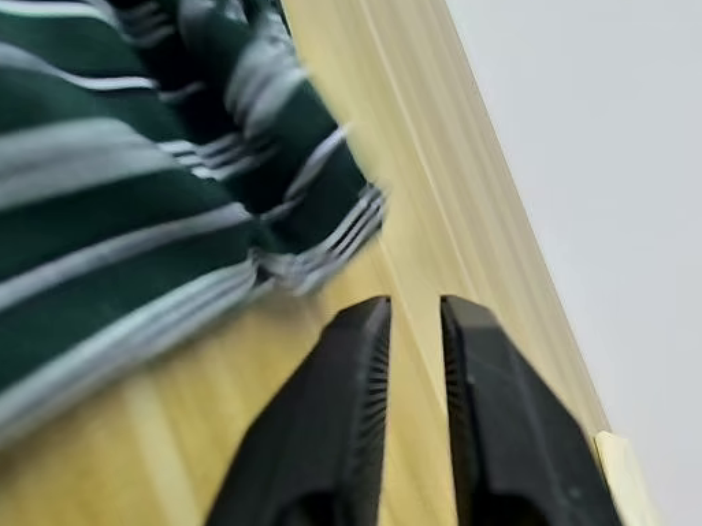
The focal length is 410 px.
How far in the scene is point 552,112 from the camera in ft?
1.828

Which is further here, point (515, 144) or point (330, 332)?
point (515, 144)

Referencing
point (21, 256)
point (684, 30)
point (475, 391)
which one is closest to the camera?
point (475, 391)

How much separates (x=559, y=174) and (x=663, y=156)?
0.391 ft

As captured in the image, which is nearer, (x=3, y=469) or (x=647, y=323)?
(x=3, y=469)

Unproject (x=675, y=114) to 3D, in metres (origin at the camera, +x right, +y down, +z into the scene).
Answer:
(0.397, -0.183, 0.495)

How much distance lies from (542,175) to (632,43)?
18.4 centimetres

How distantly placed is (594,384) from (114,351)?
0.629 m

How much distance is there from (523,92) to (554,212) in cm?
17.2

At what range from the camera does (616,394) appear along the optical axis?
21.72 inches

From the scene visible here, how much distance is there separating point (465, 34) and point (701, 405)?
1.931 ft

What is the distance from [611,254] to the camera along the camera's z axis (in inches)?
21.29

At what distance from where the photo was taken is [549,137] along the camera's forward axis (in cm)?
56.3

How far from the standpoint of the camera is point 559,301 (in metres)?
0.574

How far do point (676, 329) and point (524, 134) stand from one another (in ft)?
1.072

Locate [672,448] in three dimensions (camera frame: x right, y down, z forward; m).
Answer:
(0.431, 0.250, 0.527)

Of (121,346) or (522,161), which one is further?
(522,161)

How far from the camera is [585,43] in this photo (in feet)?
1.739

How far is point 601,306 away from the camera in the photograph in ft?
1.811

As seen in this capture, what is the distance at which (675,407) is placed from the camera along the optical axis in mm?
522

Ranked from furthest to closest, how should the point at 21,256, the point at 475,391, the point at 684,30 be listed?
the point at 684,30, the point at 21,256, the point at 475,391

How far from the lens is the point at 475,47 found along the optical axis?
1.932 ft

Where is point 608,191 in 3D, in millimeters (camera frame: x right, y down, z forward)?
(340, -94, 536)
